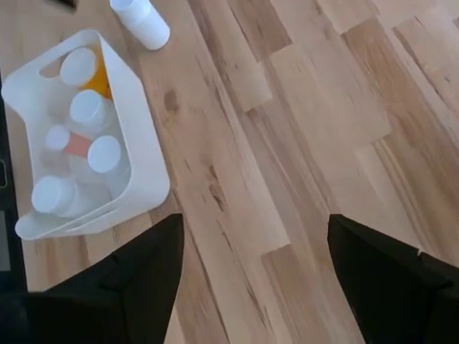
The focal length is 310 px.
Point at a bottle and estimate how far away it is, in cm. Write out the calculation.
Pixel: (65, 199)
Edge pixels: (66, 217), (74, 181)
Size in pixels = √((74 − 66)² + (217 − 181)²) = 37 px
Real size ≈ 3.6 cm
Distance = focal length × real size ÷ size in pixels = 310 × 3.6 ÷ 37 = 30.2 cm
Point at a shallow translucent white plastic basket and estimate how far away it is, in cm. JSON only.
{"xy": [37, 96], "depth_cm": 36.5}
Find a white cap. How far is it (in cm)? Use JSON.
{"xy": [79, 65], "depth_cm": 33.0}
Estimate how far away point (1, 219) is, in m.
0.41
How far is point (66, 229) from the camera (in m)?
0.28
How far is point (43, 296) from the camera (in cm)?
3.8
